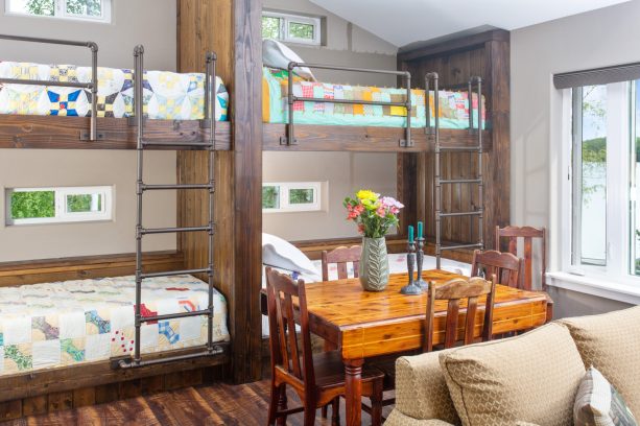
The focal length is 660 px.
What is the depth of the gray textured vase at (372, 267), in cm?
336.1
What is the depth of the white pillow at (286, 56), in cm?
428.9
